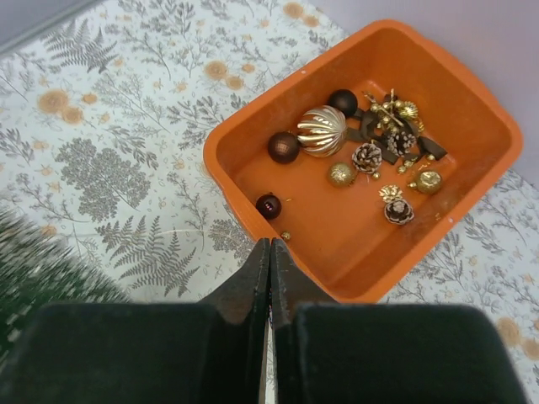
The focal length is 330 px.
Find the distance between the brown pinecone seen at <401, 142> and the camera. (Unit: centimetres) 51 cm
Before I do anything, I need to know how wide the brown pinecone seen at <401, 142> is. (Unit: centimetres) 4 cm
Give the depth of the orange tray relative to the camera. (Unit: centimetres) 48 cm
